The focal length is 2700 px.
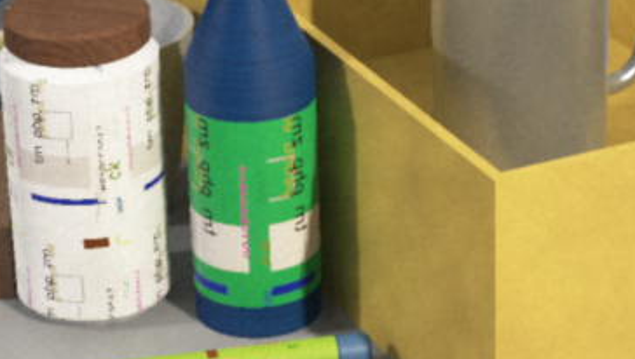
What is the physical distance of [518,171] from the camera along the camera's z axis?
1007mm

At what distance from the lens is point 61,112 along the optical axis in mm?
1110

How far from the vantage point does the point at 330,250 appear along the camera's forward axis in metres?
1.163

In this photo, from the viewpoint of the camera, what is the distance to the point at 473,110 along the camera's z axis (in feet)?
4.096

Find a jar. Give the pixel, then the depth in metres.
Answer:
(86, 154), 1.118 metres

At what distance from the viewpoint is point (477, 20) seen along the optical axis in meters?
1.228

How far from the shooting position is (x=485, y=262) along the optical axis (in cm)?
102.2

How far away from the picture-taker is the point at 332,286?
1.170m

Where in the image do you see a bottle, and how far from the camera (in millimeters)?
(252, 149), 1107 millimeters

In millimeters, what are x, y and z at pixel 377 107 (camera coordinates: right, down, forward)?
(24, -29, 1085)

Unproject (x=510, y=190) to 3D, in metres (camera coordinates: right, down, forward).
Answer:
(0.072, 0.004, 1.005)

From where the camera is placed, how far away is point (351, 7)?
139.0 cm
